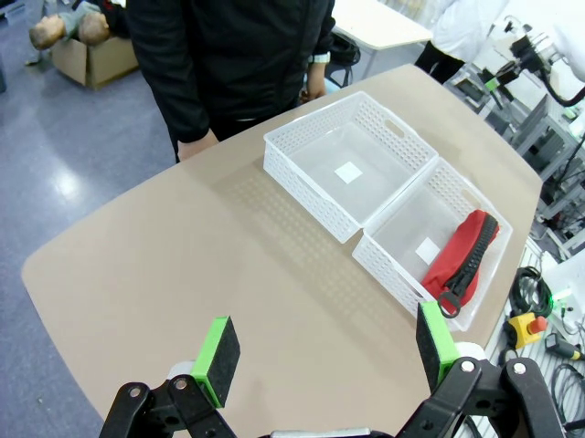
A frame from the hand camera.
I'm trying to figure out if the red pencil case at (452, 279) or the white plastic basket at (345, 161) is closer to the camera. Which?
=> the red pencil case
